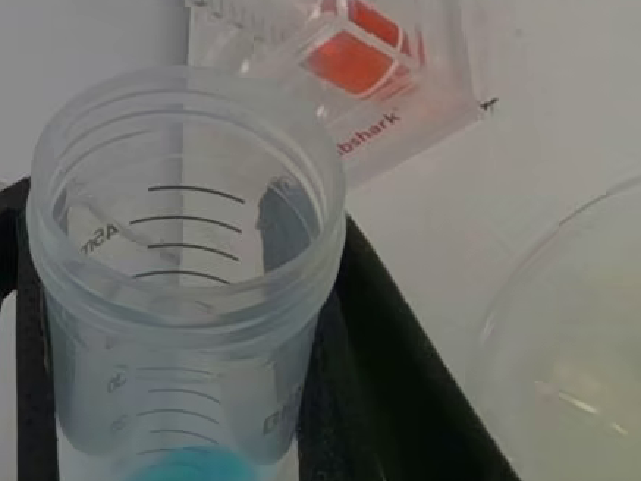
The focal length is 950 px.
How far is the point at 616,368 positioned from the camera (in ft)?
0.946

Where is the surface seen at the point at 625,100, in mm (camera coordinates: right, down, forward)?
(90, -43, 321)

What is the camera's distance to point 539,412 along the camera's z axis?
29.8 centimetres

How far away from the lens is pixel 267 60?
33.5cm

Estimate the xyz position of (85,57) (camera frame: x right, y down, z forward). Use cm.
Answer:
(-12.8, -10.0, 50.6)

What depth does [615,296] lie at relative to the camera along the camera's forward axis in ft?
0.982

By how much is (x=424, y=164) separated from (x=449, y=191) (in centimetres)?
1.7

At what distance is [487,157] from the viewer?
0.351 m

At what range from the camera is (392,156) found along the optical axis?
1.227ft

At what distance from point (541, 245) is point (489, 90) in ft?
0.221

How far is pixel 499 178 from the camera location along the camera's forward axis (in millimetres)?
345

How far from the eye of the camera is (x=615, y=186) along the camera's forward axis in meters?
0.313

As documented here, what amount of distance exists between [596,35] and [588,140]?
38 mm

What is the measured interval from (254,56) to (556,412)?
0.499ft

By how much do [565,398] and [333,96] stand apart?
128 millimetres

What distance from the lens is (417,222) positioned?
36.2cm

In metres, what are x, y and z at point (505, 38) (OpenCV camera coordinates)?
(0.063, -0.072, 0.365)
